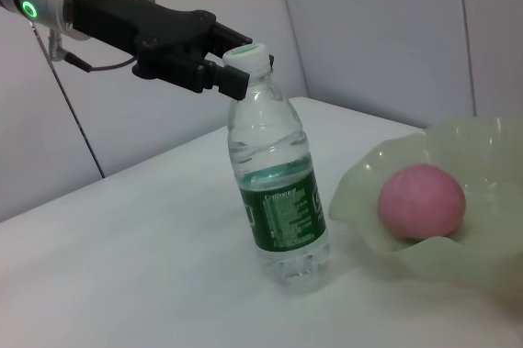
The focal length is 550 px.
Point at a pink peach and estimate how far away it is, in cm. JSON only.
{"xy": [422, 200], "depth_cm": 42.7}
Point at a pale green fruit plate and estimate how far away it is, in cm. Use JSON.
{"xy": [494, 260], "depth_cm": 34.2}
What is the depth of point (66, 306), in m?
0.540
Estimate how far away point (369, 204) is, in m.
0.472
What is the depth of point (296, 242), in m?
0.413
